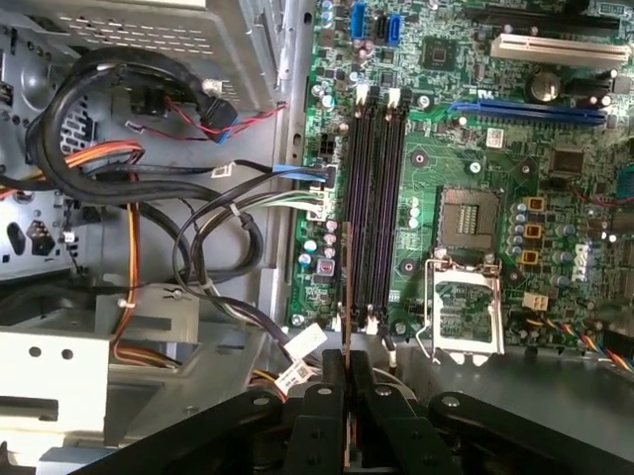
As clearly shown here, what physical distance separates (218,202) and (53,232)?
0.115 metres

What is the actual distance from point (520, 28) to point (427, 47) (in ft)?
0.207

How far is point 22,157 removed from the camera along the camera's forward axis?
21.1 centimetres

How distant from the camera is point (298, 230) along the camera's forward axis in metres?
0.269

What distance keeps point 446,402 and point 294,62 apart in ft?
0.807

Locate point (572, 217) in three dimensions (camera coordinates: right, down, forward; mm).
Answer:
(180, -17, 274)

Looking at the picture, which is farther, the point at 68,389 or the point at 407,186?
the point at 407,186

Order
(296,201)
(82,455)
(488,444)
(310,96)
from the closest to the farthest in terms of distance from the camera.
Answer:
(488,444) → (82,455) → (296,201) → (310,96)

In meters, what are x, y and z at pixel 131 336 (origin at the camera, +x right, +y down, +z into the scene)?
(-0.109, 0.056, 0.228)

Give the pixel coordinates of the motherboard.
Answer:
(476,197)

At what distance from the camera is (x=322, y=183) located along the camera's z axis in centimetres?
26.1

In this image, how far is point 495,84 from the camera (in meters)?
0.267

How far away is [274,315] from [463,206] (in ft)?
0.501

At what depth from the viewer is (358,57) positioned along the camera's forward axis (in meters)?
0.263

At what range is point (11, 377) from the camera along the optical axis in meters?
0.123

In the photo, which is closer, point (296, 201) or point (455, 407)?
point (455, 407)

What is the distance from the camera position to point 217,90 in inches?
8.15

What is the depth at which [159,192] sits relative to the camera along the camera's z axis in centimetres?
21.6
